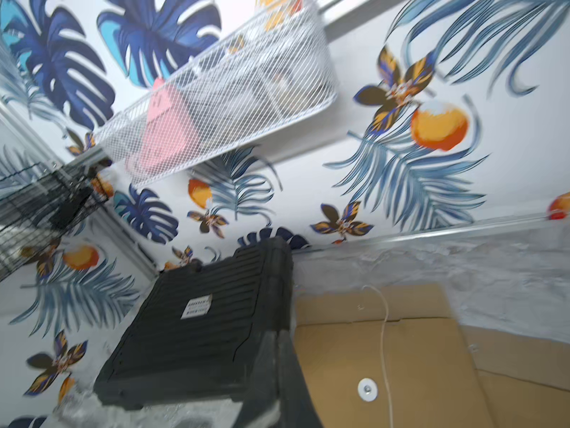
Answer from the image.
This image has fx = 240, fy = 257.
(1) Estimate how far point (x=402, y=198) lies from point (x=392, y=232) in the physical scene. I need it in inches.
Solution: About 3.4 in.
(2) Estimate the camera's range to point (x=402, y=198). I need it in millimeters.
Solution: About 481 mm.
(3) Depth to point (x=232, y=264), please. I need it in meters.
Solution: About 0.530 m.
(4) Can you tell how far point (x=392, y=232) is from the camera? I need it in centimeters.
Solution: About 53.4 cm.
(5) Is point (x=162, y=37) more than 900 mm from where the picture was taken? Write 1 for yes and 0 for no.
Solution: 0
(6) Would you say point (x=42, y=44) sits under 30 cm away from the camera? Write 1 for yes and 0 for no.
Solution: 0
